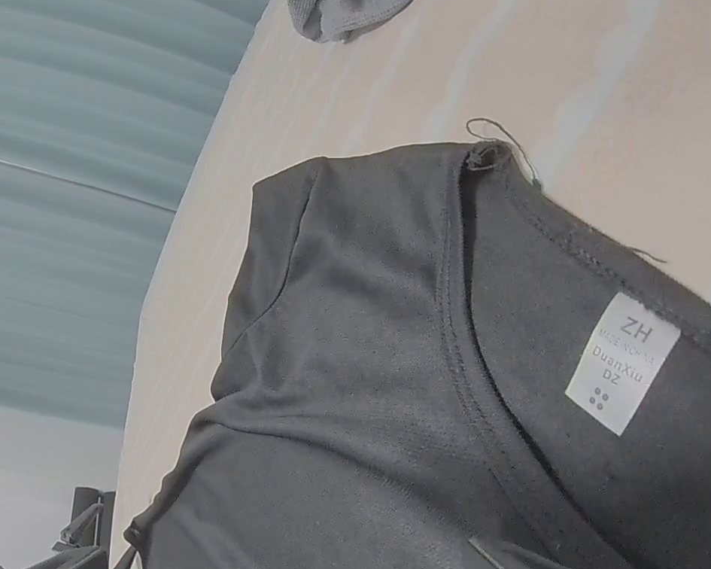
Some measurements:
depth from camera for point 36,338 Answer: 62.7 inches
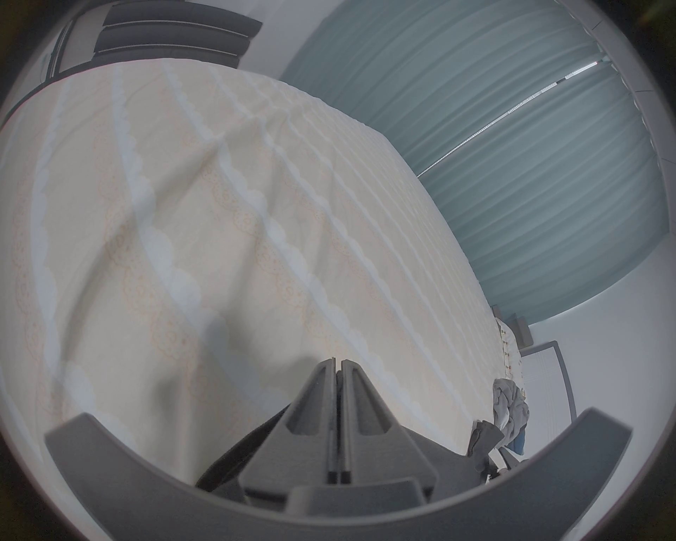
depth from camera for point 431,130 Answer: 38.7 inches
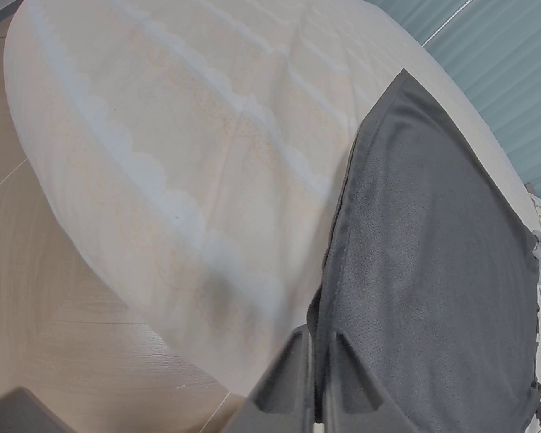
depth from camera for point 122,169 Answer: 3.9 inches
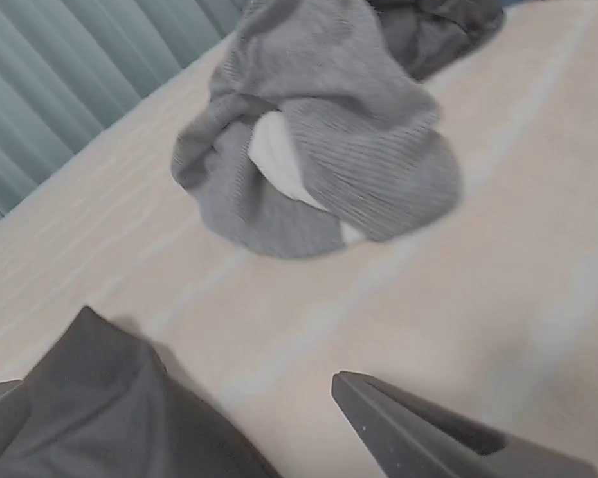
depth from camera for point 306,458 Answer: 4.6 inches
